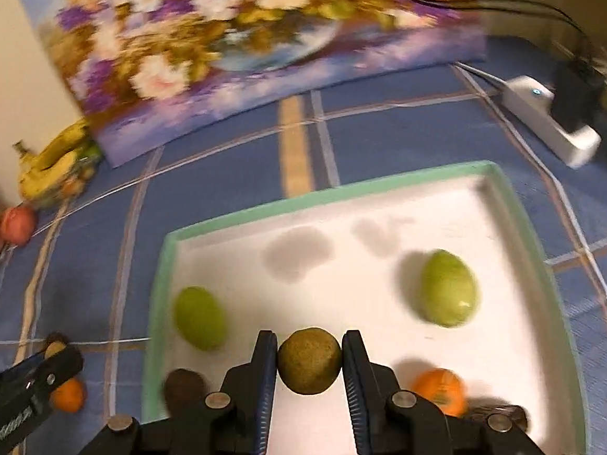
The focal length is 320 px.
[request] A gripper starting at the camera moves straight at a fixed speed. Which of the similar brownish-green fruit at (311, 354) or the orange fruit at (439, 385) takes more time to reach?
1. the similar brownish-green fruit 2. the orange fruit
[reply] 2
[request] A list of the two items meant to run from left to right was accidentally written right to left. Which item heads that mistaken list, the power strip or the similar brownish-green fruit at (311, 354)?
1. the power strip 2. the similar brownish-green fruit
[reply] 1
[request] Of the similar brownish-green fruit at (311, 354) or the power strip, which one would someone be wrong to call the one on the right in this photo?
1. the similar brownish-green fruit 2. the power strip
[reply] 1
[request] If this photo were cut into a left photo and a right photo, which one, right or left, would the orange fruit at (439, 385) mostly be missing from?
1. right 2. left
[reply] 2
